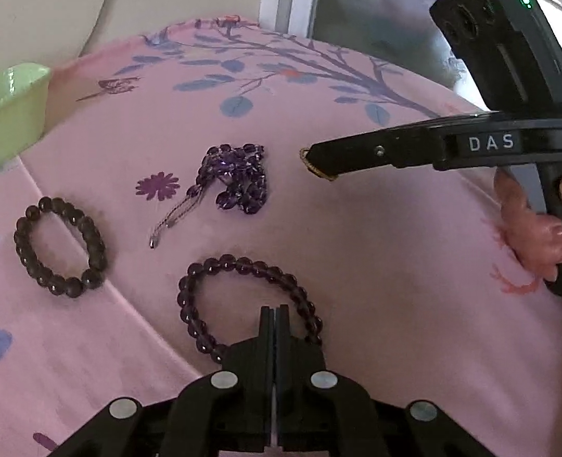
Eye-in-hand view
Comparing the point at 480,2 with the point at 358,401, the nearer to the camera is the point at 358,401.
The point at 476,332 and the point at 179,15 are 563 mm apart.
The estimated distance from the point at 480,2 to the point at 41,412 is 273 mm.
